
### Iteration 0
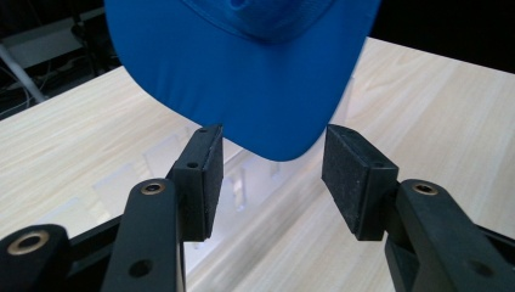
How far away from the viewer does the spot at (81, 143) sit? approximately 305 mm
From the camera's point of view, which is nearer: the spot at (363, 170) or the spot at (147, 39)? the spot at (363, 170)

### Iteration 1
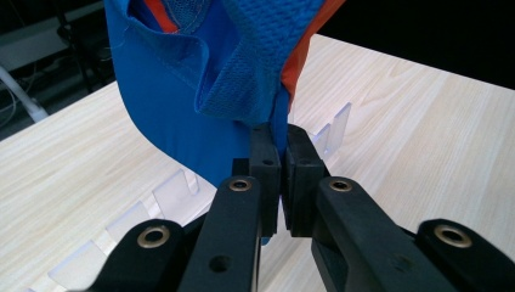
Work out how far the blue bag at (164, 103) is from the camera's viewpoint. approximately 171 mm
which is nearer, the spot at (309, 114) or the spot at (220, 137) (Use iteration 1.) the spot at (220, 137)
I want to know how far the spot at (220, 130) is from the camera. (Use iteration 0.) approximately 105 mm
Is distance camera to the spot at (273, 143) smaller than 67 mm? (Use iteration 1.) no
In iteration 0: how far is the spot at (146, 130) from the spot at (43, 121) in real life approximately 148 mm
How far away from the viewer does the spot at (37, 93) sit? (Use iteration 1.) approximately 1499 mm
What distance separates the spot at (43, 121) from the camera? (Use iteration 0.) approximately 339 mm
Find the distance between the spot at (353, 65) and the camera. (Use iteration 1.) approximately 417 mm
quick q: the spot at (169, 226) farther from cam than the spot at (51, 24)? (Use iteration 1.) no
